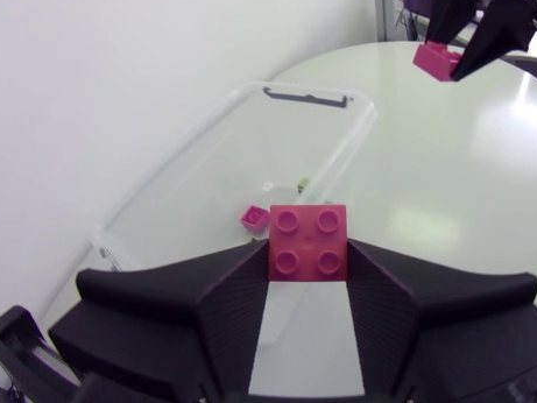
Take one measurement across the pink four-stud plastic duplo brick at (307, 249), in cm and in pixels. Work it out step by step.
Real size ≈ 3.0 cm
Edge pixels: (307, 205), (307, 281)
Size in the image = 281 - 205 = 76 px
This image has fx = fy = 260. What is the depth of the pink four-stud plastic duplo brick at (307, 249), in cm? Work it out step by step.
Distance from the camera = focal length * real size / size in the image = 260 * 3.0 / 76 = 10.3 cm
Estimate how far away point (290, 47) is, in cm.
80.0
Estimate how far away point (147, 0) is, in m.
0.375
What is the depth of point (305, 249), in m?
0.099
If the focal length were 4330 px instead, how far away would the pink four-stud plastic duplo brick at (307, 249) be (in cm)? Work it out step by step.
Distance from the camera = focal length * real size / size in the image = 4330 * 3.0 / 76 = 170.9 cm
